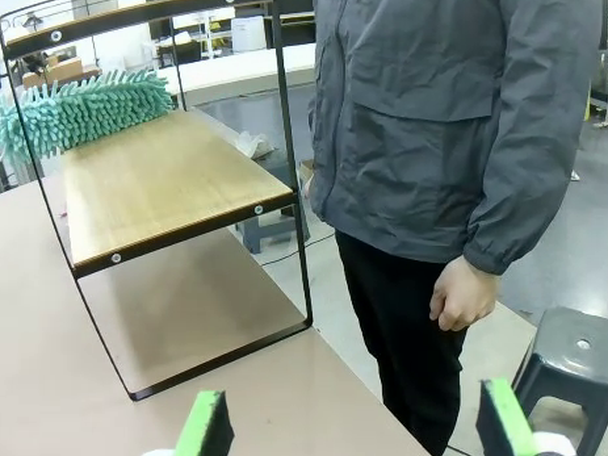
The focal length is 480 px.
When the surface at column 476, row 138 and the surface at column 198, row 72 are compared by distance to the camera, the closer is the surface at column 476, row 138.
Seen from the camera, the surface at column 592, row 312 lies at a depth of 161.6 centimeters.
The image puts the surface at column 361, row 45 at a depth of 54.5 centimeters.
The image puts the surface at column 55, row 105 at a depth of 60.7 centimeters.
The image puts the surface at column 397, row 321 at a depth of 73.7 centimeters.
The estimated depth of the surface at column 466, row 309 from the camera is 52.9 centimeters.
